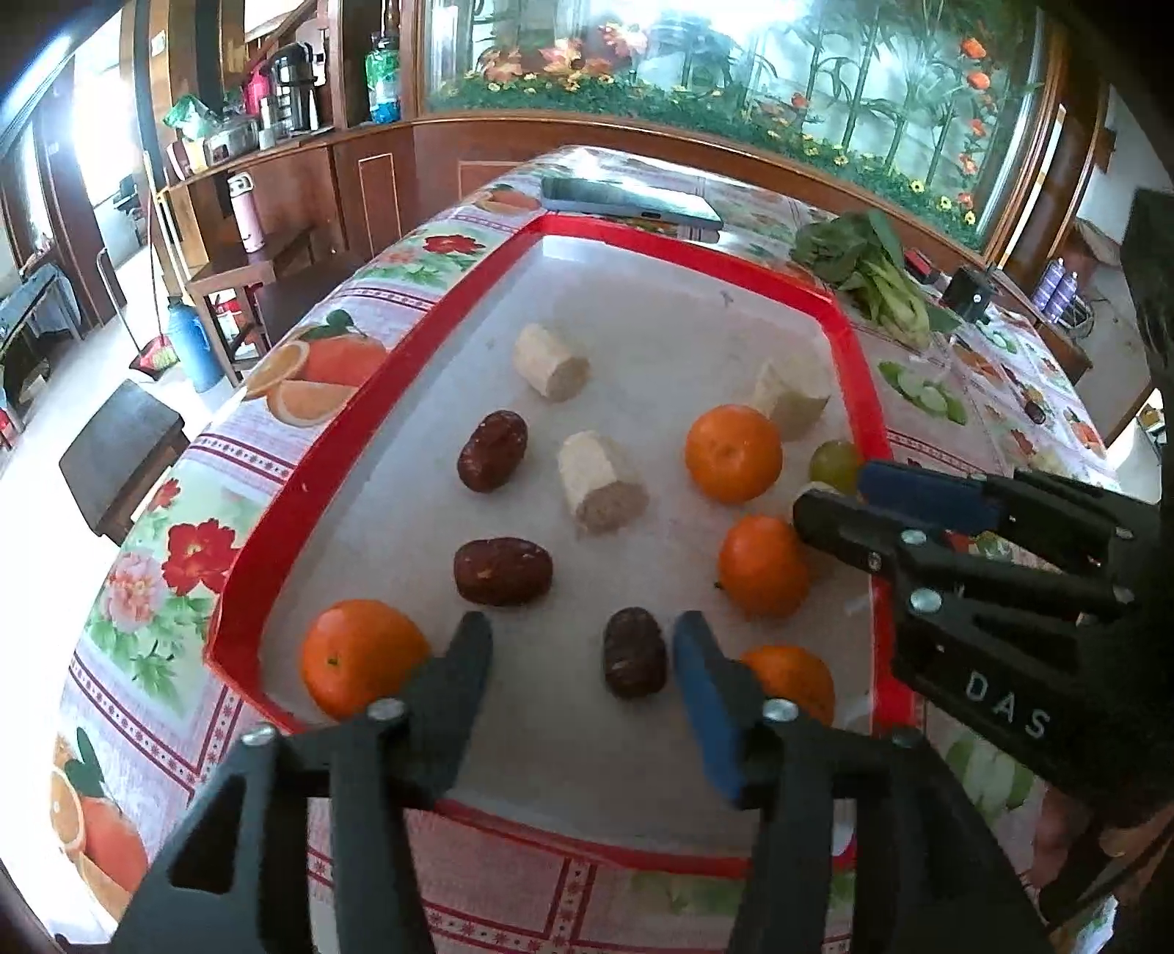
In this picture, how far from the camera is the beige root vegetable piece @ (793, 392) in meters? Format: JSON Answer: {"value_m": 0.170}
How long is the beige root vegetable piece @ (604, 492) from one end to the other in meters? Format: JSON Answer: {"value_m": 0.034}
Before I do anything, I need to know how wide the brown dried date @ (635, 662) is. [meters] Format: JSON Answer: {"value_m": 0.017}
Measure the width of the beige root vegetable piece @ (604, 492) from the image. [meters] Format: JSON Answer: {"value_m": 0.022}
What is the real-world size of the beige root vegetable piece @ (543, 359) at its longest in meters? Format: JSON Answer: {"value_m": 0.034}
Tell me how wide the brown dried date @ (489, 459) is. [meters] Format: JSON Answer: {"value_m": 0.019}
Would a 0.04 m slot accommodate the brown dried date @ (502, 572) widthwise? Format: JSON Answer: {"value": true}
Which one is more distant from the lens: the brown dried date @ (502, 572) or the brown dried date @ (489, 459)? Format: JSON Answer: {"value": "brown dried date @ (489, 459)"}
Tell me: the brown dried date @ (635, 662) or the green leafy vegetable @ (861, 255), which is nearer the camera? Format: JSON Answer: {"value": "brown dried date"}
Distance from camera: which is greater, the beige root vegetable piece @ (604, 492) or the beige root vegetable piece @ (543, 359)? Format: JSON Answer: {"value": "beige root vegetable piece @ (543, 359)"}
